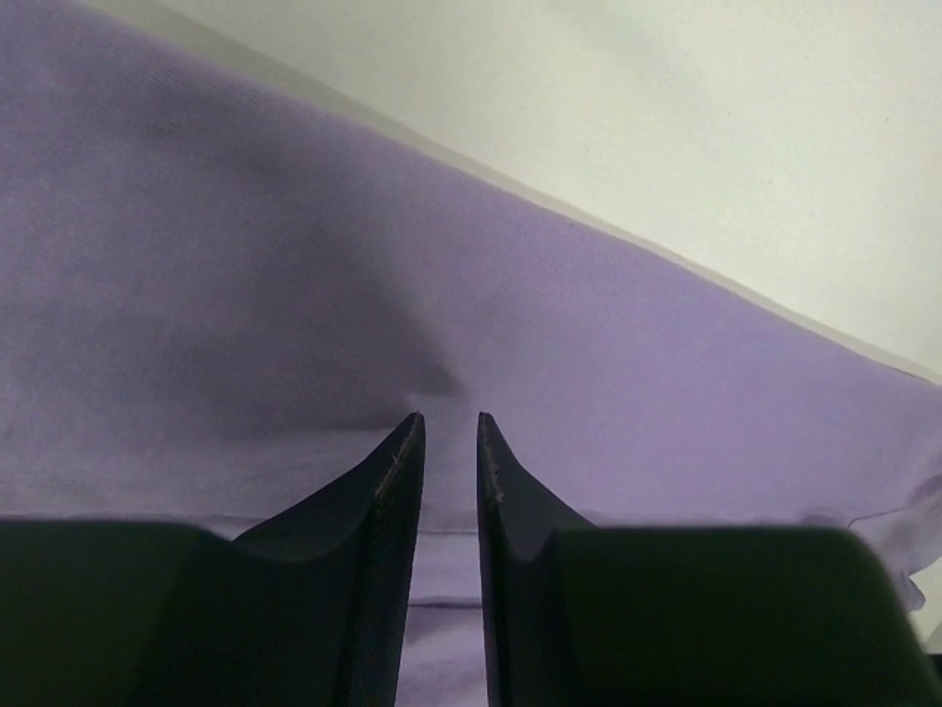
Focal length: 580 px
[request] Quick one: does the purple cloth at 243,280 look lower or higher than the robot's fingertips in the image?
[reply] Higher
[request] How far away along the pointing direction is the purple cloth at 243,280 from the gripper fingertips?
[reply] 0.7 cm
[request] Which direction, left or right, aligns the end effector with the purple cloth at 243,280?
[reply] Left
